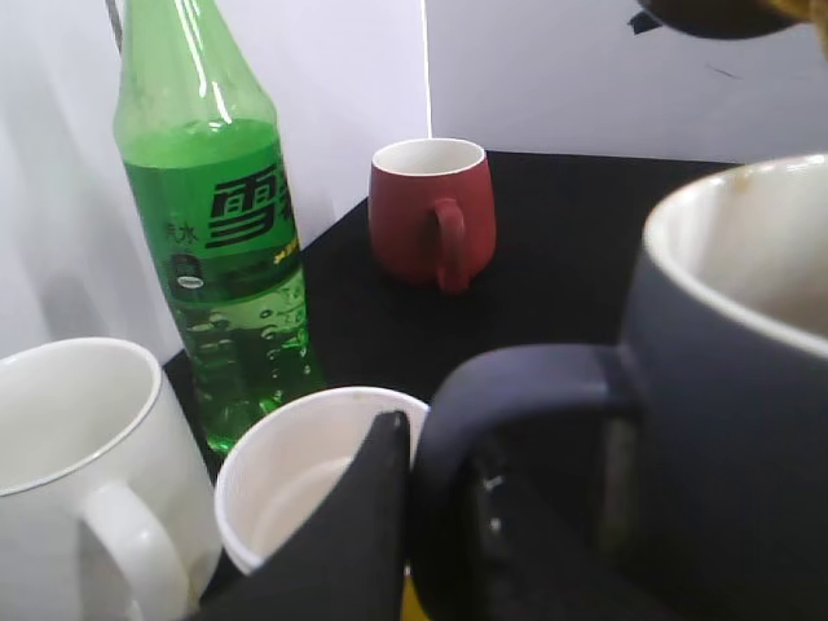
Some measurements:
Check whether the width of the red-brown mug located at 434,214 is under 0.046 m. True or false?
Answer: False
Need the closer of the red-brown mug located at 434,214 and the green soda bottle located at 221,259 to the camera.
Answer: The green soda bottle
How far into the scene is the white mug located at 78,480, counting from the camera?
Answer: 0.193 m
